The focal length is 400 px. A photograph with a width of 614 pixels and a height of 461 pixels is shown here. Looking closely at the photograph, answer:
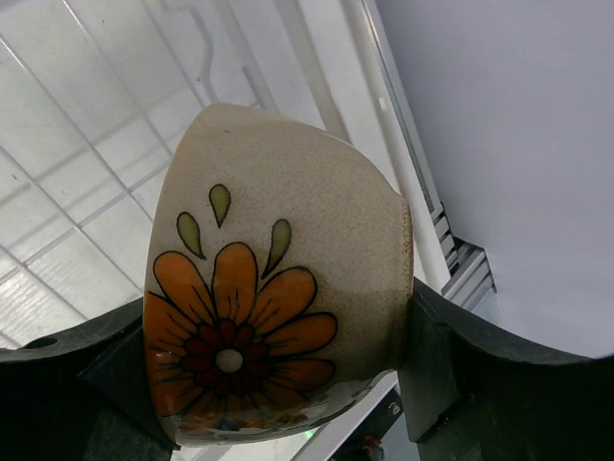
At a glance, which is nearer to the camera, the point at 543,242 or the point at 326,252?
the point at 326,252

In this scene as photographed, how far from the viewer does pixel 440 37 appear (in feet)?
1.01

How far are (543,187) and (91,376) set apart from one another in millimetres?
371

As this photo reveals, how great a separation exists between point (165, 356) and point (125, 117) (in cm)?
16.4

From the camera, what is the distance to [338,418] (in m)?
0.41

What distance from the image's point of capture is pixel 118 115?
211mm

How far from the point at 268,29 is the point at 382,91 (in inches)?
4.31

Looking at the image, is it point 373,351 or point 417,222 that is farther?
point 417,222

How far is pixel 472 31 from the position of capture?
286 millimetres

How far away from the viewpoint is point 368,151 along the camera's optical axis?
0.33 metres

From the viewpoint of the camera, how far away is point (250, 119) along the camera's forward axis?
0.10 meters

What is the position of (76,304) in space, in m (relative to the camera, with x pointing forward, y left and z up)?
(0.229, 0.134, -0.043)

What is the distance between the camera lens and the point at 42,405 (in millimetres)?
61

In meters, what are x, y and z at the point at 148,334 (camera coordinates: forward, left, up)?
(0.093, 0.037, -0.024)

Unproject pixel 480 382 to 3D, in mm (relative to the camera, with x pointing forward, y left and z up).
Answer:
(69, -31, -27)

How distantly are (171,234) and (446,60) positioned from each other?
30.6cm

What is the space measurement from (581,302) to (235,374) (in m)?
0.45

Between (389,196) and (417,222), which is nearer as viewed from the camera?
(389,196)

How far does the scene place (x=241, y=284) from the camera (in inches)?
3.67

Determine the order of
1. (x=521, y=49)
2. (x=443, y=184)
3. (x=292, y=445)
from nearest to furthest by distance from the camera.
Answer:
(x=521, y=49) < (x=292, y=445) < (x=443, y=184)

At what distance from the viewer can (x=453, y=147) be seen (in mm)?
387

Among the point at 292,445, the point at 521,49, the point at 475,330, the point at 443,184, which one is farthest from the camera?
the point at 443,184

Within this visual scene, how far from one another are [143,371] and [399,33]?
33.6 cm
